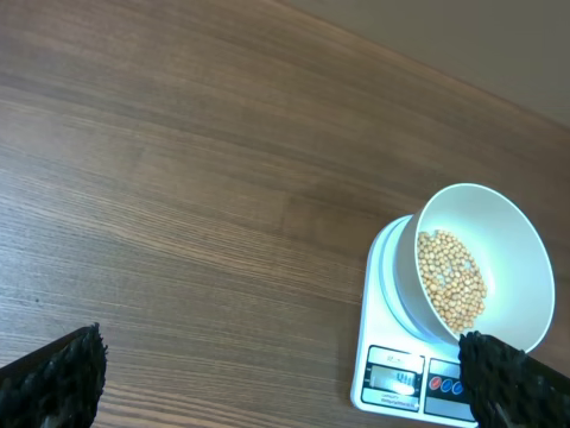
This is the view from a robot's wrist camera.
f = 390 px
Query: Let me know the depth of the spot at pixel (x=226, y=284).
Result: 14.9 inches
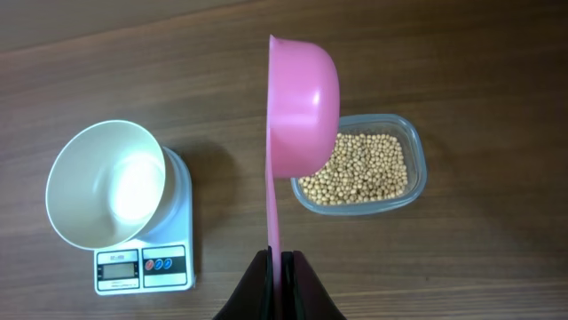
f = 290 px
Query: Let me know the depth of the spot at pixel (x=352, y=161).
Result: 14.9 inches
